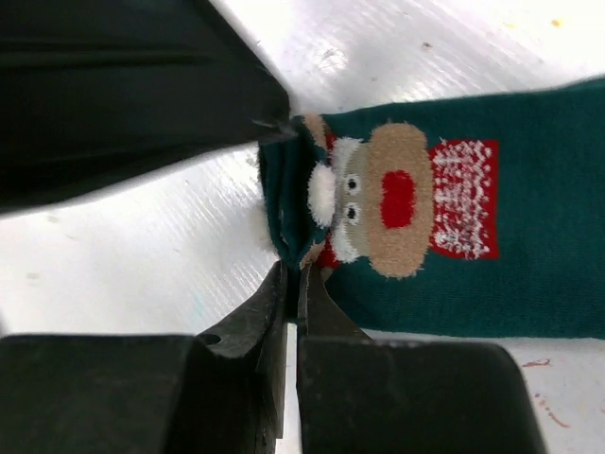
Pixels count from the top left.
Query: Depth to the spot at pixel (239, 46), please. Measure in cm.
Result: ~9.2 cm
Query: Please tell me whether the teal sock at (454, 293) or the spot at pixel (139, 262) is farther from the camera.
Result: The spot at pixel (139, 262)
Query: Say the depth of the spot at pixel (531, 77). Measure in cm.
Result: ~13.0 cm
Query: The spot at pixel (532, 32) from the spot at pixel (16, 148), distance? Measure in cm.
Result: ~15.6 cm
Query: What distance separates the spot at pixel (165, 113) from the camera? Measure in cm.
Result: ~8.5 cm
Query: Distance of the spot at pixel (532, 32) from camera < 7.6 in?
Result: Yep
